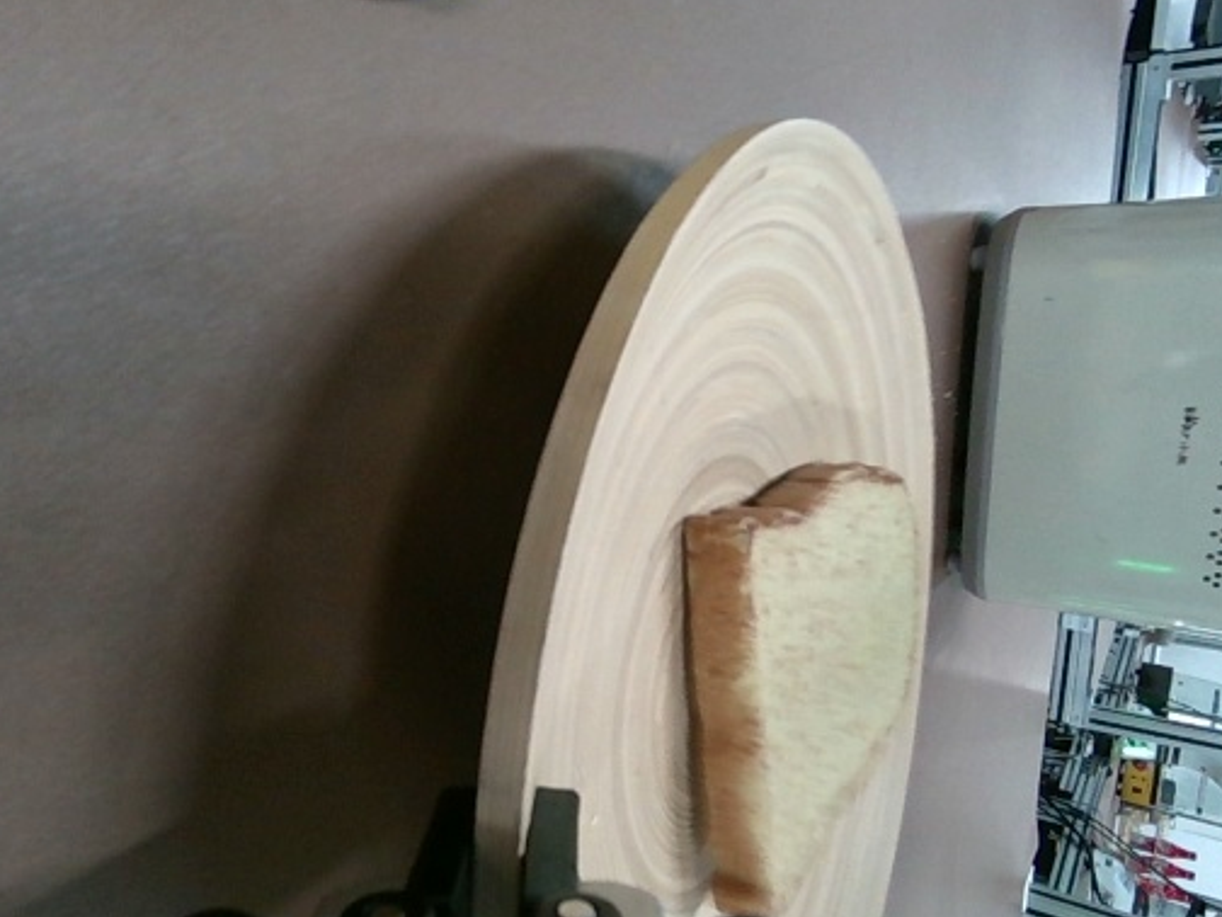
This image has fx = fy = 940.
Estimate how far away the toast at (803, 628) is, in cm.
29.0
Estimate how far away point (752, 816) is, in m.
0.265
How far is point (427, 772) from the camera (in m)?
0.201
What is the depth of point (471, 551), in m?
0.204
